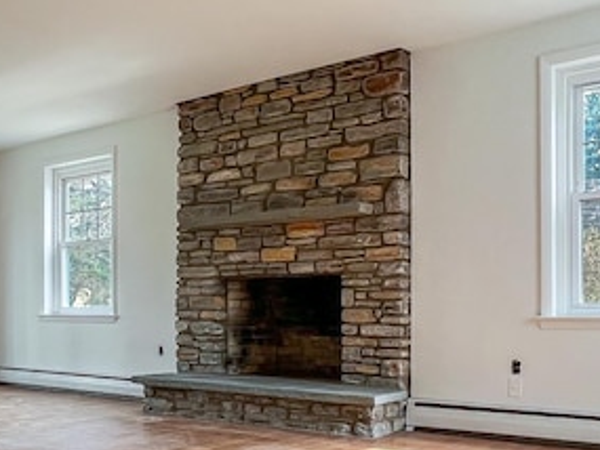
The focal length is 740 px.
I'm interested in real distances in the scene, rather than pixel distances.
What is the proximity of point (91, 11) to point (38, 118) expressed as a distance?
2617 millimetres

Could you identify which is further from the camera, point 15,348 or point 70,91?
point 15,348

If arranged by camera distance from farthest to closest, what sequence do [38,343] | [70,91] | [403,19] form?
[38,343], [70,91], [403,19]

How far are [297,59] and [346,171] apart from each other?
869mm

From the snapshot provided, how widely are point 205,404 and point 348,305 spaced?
1.33m

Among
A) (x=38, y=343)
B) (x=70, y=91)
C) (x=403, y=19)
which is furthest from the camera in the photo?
(x=38, y=343)

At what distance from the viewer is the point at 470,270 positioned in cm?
517

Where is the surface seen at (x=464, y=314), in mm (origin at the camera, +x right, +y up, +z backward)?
(1054, -608, -5147)

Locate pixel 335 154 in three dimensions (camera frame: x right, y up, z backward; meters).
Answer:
(0.23, 0.50, -5.55)

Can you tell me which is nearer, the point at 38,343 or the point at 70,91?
the point at 70,91

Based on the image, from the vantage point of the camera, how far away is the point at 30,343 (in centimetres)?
750

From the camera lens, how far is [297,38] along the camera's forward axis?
5056mm

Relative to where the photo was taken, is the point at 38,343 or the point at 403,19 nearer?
the point at 403,19

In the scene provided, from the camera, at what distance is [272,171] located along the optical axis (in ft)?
19.0

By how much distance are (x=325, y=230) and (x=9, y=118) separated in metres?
3.26

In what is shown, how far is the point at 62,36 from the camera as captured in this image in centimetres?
473

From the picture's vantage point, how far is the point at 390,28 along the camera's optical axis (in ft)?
16.4

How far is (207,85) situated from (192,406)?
2.56 metres

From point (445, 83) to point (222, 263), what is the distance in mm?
2121

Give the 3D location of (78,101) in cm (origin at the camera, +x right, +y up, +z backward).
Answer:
(-190, 107, -622)

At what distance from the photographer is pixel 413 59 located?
5492 millimetres

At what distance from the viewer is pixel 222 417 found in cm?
544

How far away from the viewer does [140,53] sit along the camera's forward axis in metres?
5.14
